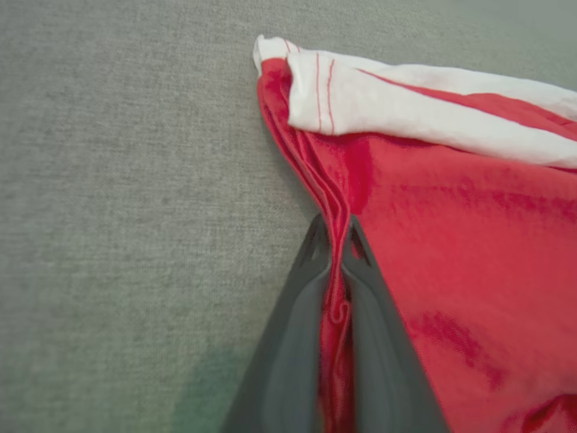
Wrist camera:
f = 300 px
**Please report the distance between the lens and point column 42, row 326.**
Somewhere near 81 millimetres.

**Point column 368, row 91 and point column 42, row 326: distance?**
Somewhere around 119 millimetres.

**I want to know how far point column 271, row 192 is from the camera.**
The camera is 104 millimetres from point column 271, row 192.

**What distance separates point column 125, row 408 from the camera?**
The depth is 76 millimetres.

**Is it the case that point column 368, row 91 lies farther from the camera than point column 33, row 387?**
yes

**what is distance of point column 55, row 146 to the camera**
It's 101 millimetres away.

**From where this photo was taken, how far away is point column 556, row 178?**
It's roughly 104 millimetres from the lens.

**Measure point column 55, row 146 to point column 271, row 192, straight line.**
Approximately 71 millimetres.

